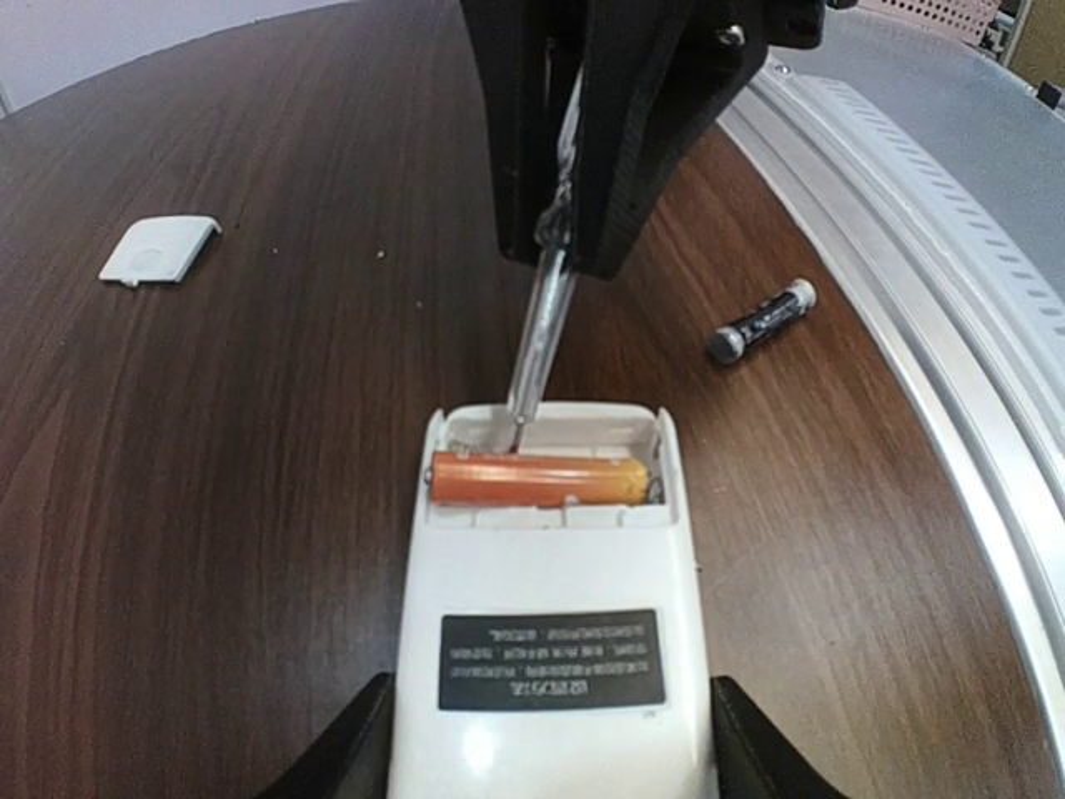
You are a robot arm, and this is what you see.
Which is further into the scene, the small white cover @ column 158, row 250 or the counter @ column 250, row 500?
The small white cover.
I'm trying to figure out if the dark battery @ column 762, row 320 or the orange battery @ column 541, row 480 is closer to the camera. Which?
The orange battery.
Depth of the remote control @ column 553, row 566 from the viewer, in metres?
Roughly 0.096 m.
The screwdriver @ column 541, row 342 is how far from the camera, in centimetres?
Roughly 11.1 cm.
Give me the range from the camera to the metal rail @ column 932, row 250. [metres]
Roughly 0.188 m.
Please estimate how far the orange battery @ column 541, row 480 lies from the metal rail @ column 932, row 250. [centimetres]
Roughly 19.8 cm.
